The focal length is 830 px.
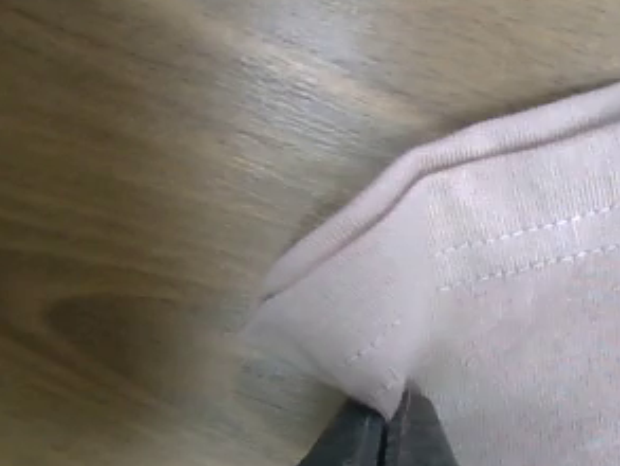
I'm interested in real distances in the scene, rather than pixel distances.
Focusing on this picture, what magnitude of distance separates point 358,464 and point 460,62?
6.5 cm

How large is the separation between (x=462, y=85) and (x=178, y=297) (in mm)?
60

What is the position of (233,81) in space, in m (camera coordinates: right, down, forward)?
(-0.012, -0.024, 0.139)

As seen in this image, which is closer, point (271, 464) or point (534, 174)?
point (534, 174)

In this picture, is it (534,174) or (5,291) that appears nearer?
(534,174)

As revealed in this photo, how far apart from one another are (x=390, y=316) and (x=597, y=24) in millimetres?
58

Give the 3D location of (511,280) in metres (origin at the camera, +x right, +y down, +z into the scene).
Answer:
(0.034, 0.008, 0.137)

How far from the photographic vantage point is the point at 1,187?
14.8 cm

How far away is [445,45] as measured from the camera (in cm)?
13.2

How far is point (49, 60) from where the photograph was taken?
0.142m

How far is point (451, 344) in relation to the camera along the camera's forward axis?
0.141 meters

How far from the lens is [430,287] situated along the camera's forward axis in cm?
13.9

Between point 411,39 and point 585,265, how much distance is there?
0.046 meters

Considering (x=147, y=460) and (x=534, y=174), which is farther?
(x=147, y=460)

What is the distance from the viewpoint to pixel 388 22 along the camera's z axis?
133 millimetres

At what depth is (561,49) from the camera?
0.129 m

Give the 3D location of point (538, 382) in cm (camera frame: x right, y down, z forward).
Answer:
(4.0, 2.6, 13.9)

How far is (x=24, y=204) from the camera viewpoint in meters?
0.148

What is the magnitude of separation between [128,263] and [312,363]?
3.6 cm

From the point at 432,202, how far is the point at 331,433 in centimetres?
4.2

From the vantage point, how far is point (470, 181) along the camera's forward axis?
5.29 inches
